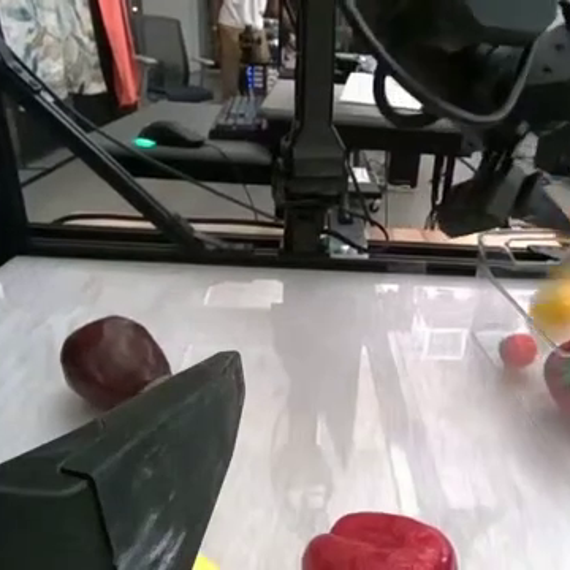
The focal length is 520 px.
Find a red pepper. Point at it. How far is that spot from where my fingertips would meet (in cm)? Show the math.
Where the fingertips would meet: pixel (413, 377), depth: about 10.9 cm
Red pepper: pixel (376, 540), depth: about 25.9 cm
Forward = object depth - fingertip depth = 25.9 - 10.9 = 15.0 cm
Right of the fingertips: about -0.4 cm
Down from the fingertips: about 10.9 cm
Distance = sqrt(forward^2 + right^2 + down^2) = sqrt(15.0^2 + (-0.4)^2 + 10.9^2) = 18.5 cm
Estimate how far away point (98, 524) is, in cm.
5.9
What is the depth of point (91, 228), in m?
0.713
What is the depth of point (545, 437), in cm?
41.9
